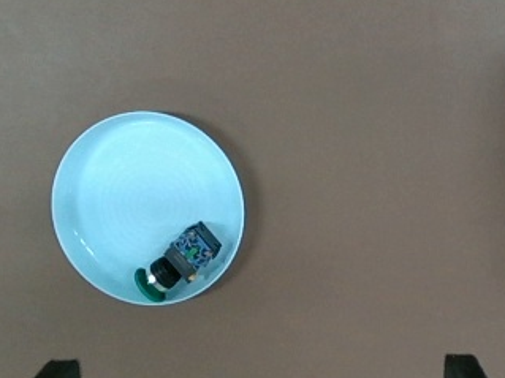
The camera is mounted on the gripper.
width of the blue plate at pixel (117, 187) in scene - 0.188 m.
